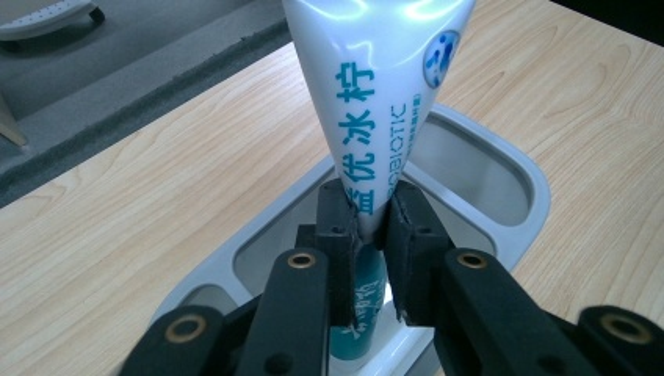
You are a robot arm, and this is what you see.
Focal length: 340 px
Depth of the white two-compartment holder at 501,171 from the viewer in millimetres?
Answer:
143 mm.
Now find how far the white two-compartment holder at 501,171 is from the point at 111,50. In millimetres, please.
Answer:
1648 mm.
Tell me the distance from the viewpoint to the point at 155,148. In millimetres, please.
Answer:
293 mm.
